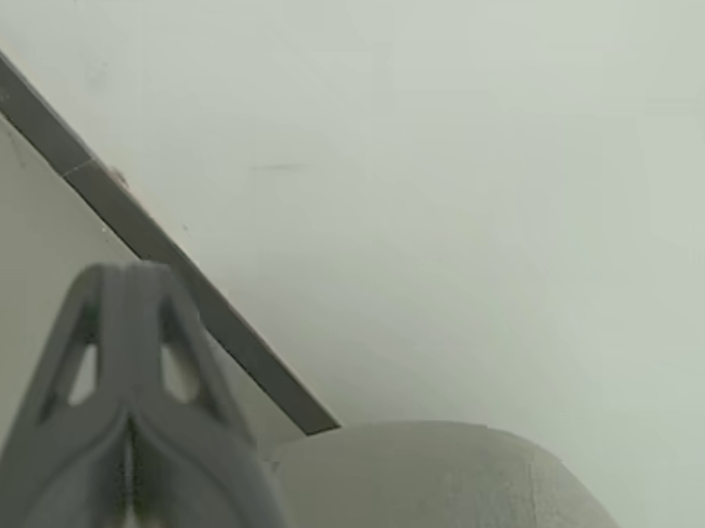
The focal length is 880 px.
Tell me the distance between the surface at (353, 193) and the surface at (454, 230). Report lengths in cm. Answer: Around 10.8 cm.
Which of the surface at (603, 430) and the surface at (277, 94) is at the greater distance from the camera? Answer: The surface at (603, 430), it's more distant.
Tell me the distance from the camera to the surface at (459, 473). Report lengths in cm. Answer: The depth is 73.7 cm.
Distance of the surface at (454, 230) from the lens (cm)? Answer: It's 92.6 cm away.
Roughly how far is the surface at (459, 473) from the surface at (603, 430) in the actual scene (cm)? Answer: The distance is about 42.8 cm.
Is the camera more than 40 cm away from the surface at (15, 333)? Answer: Yes
